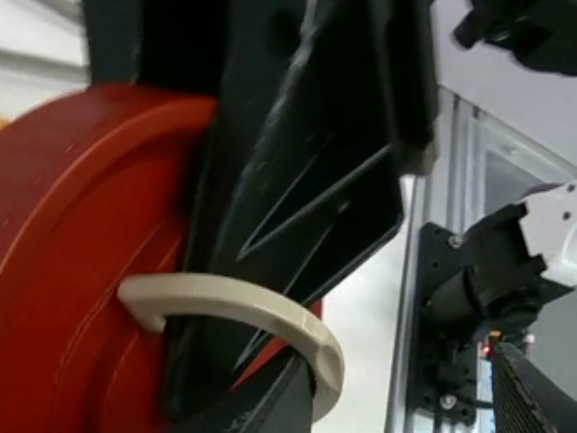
Question: Find the real distance, not the image one, between the spot at column 381, row 120 and the beige loop handle at column 238, row 298. Answer in cm.
Answer: 5.4

Question: What is the Euclidean distance between the spot at column 282, row 162 and the spot at column 468, row 373 (cm)?
Answer: 48.9

Question: Q: distance between the spot at column 565, row 178 and the spot at column 497, row 192 (cm)?
Answer: 13.6

Question: Estimate, in the real 3D scene, the distance from the spot at column 303, row 117 to the spot at column 190, row 122. Answer in cm.
Answer: 2.8

Question: From the camera, how far is the beige loop handle at column 238, row 298 (cm)?
Answer: 13.3

Question: Tell me the distance from the viewpoint to the spot at column 565, row 178. Answer in cm.
Answer: 83.1

